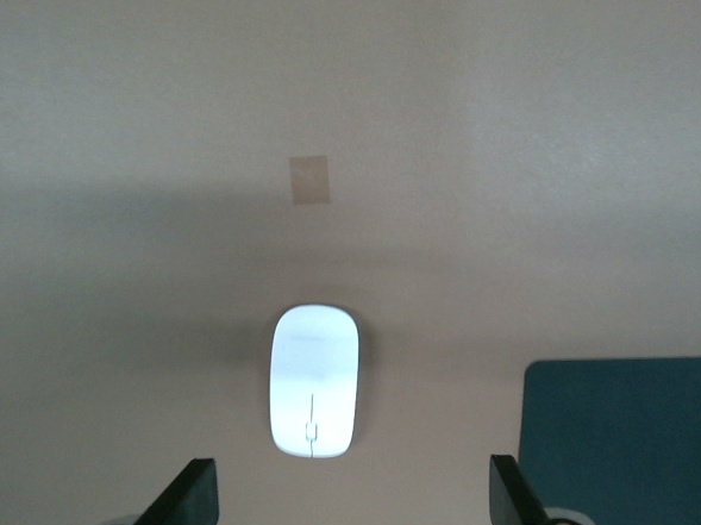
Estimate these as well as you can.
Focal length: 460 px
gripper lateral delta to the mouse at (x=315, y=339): 1.4 in to the left.
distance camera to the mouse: 12.4 in.
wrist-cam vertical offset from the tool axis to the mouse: 0.6 in up.
